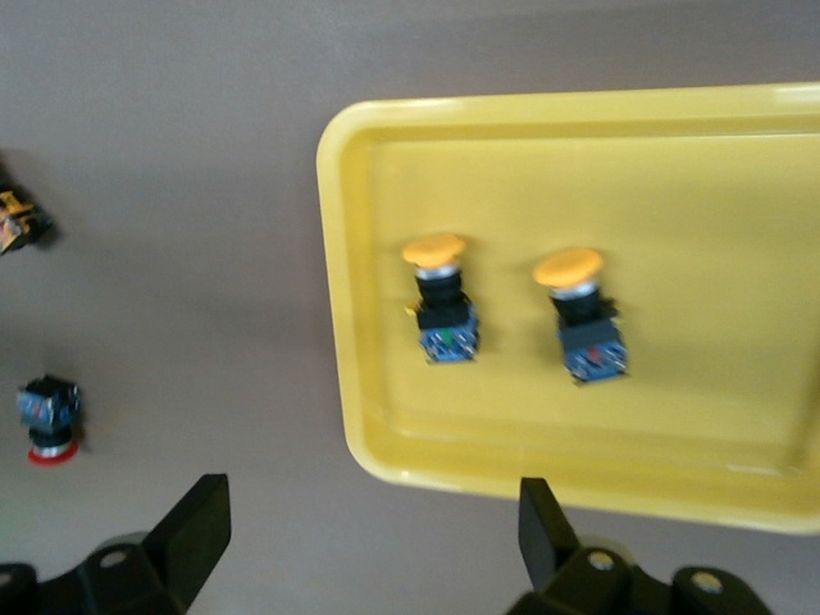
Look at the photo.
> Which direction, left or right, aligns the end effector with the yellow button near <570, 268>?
right
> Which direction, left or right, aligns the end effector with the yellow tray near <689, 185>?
right
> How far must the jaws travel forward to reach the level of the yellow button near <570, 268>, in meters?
roughly 0.125 m
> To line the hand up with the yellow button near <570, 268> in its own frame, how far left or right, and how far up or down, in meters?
0.101 m right, 0.069 m up
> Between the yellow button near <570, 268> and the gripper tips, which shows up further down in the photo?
the gripper tips
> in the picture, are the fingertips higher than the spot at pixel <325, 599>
yes
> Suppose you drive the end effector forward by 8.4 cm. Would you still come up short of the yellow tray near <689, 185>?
yes
